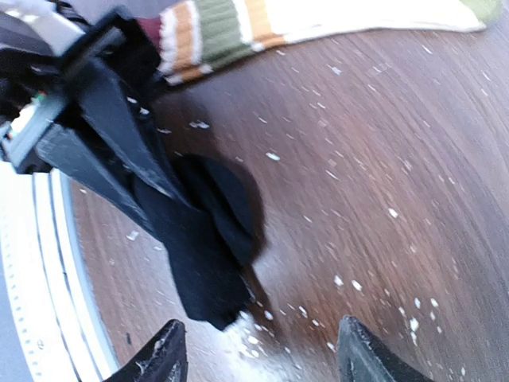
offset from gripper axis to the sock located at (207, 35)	left: 3.8 centimetres / up: 12.1 centimetres
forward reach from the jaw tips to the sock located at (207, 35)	13.8 centimetres
